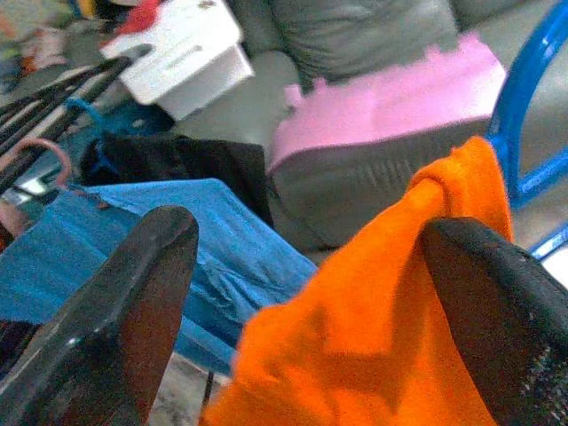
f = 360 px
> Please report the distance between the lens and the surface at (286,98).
1063 millimeters
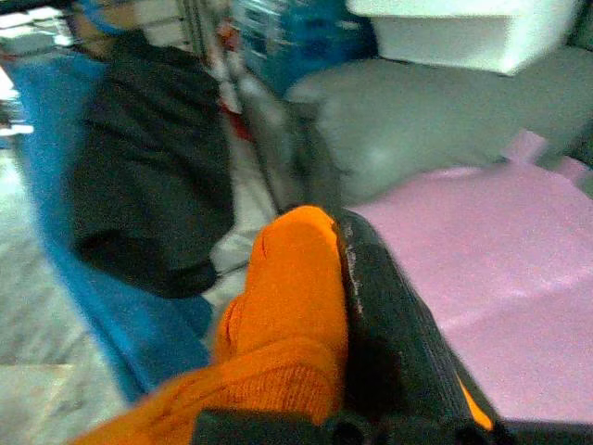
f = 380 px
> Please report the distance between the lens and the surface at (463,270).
512 millimeters
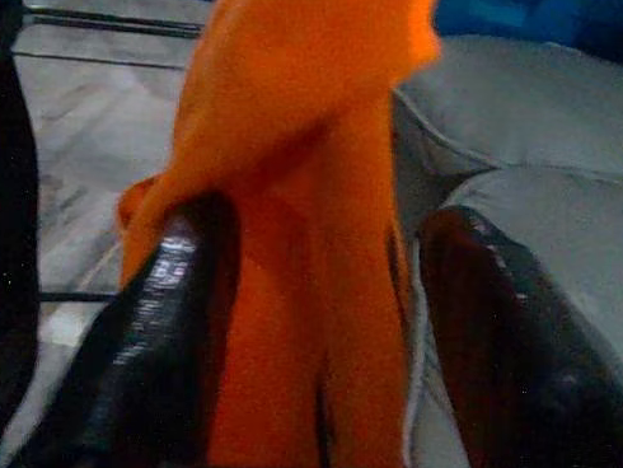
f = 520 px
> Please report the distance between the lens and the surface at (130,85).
1074 millimeters
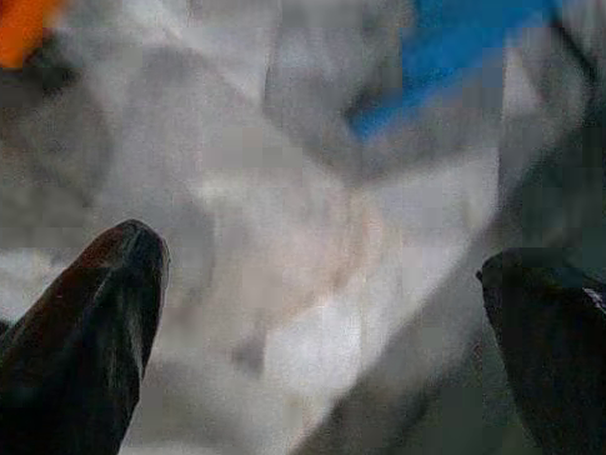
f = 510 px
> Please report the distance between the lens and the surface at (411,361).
771 millimeters
